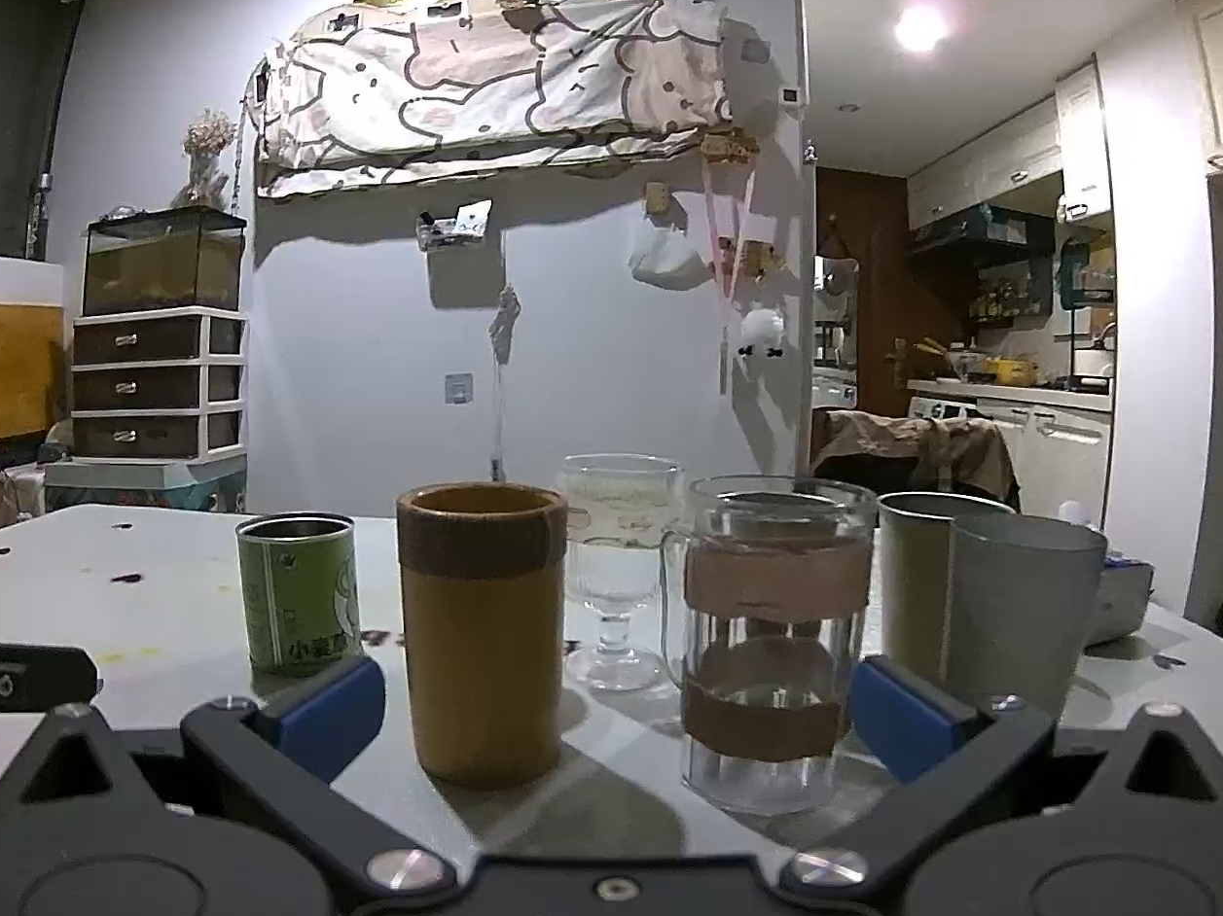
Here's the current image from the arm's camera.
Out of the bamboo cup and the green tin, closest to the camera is the bamboo cup.
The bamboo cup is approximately 65 mm in width.
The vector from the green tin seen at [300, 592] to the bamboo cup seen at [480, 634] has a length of 158 mm.
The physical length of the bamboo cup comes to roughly 131 mm.
